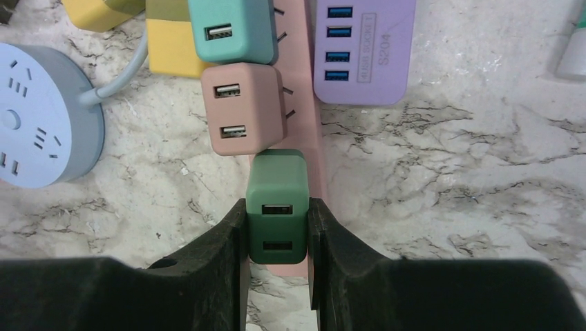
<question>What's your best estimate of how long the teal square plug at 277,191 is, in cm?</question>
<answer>5.4 centimetres</answer>
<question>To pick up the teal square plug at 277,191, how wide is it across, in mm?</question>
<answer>25 millimetres</answer>
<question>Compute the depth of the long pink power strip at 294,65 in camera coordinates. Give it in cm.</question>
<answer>16.5 centimetres</answer>
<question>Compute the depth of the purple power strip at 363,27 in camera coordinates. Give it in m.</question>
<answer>0.150 metres</answer>
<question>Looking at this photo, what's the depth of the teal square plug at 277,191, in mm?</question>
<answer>119 millimetres</answer>
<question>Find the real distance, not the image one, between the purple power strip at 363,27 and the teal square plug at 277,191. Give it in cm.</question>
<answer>9.6 centimetres</answer>
